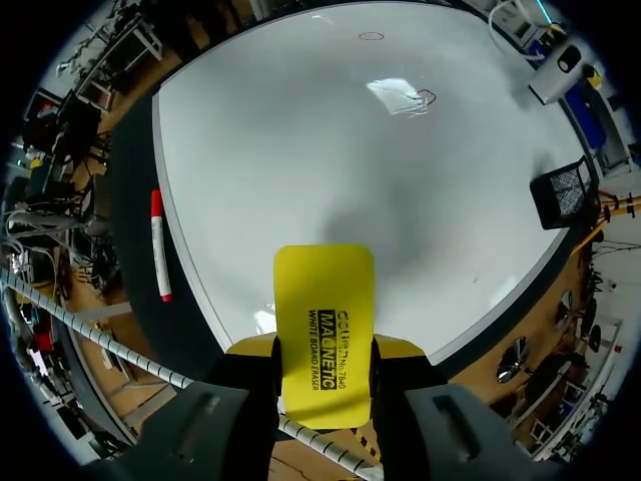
### From where this photo was taken, how far away is the yellow eraser seen at <325, 319>?
90 mm

### How far back from the lens is the spot at pixel <356, 408>?
83 mm

### How far off is the spot at pixel <387, 212> from whoever took this picture?
192 mm

